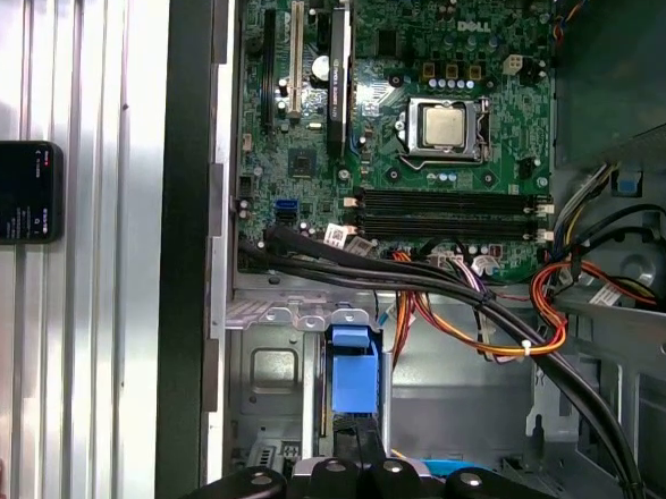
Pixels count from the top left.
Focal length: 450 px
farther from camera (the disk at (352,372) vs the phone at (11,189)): The phone
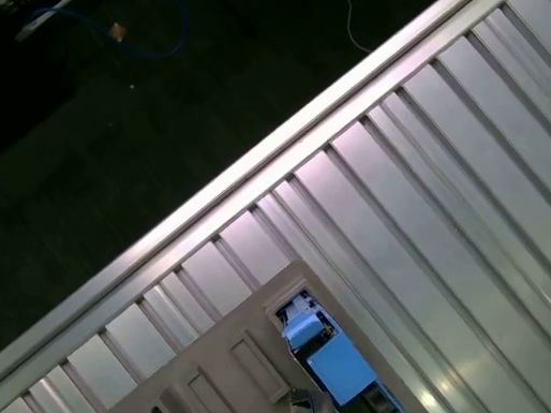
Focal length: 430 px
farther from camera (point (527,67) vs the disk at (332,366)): Point (527,67)
